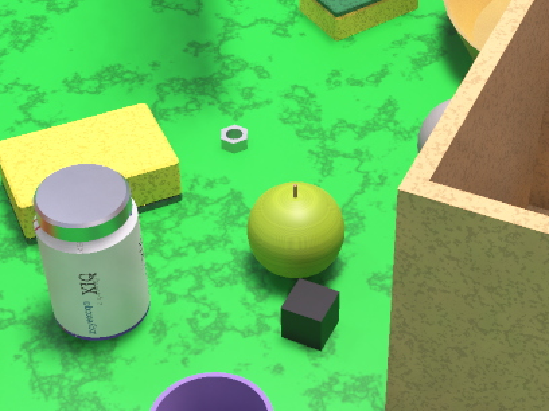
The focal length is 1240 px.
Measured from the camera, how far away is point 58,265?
0.746 meters

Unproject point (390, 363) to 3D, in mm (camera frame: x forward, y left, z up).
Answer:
(650, -61, -83)

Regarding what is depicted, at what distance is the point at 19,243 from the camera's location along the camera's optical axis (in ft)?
2.827

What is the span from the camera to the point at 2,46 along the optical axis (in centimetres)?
103.1

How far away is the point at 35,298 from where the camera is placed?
2.701 ft

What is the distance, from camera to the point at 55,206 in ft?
2.412

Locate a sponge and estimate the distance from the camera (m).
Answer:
(92, 143), 0.878 m

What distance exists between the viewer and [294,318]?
774 millimetres

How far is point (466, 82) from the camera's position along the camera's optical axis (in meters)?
0.623

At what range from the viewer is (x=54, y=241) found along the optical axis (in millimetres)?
738

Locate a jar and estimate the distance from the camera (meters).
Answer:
(92,251), 0.735 meters
